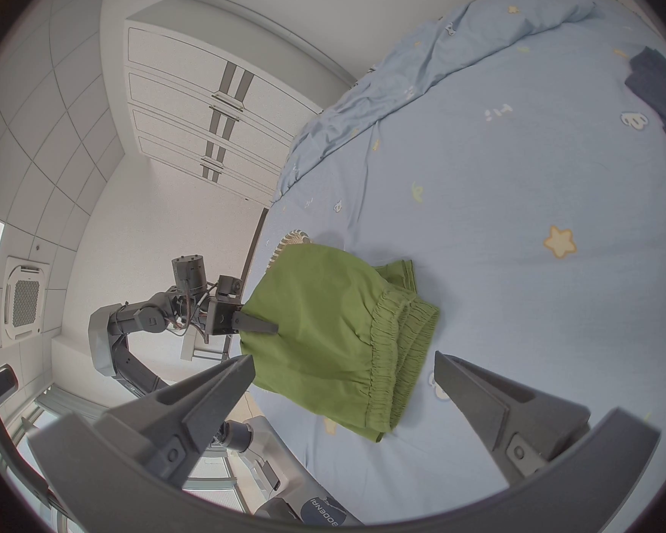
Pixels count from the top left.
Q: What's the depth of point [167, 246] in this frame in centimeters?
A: 221.0 centimeters
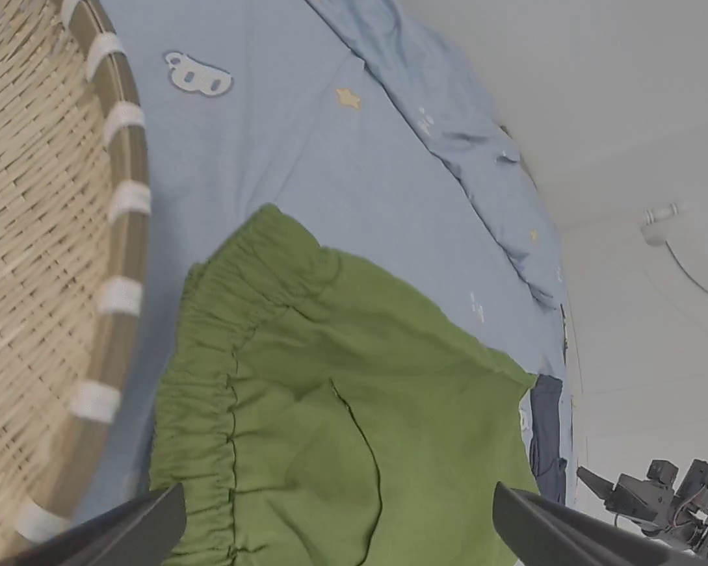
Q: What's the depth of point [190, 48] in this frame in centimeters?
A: 20.0 centimeters
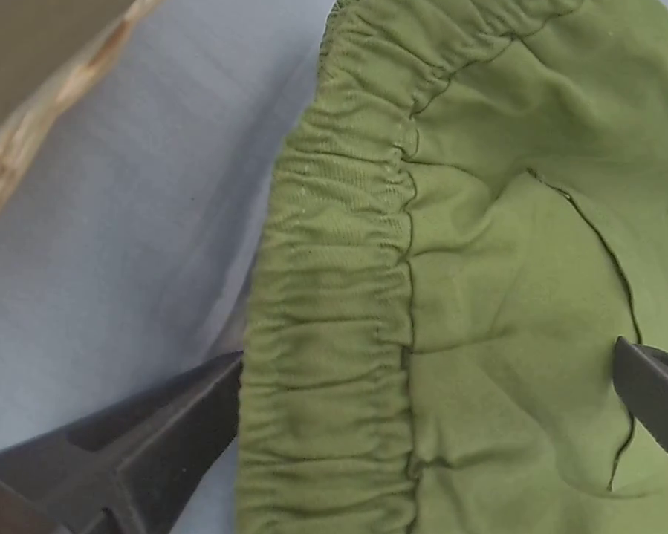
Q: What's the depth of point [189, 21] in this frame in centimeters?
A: 9.6 centimeters
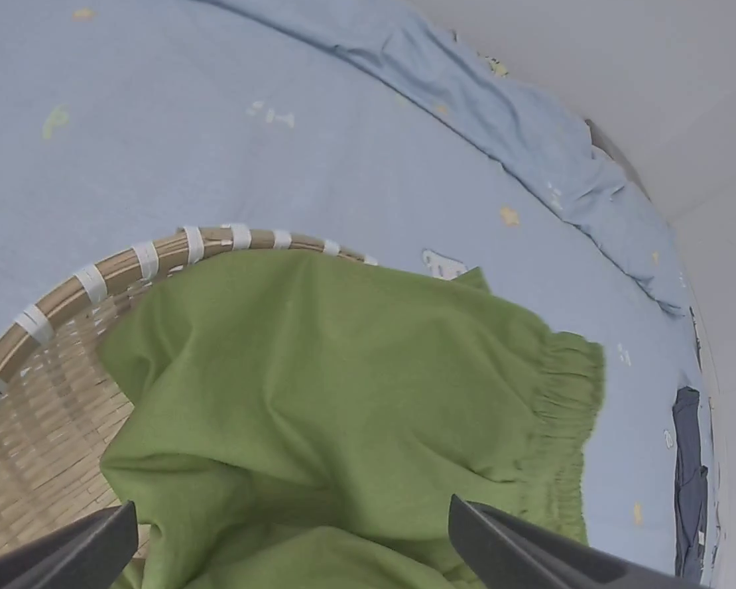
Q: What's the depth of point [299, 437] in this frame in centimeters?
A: 12.9 centimeters
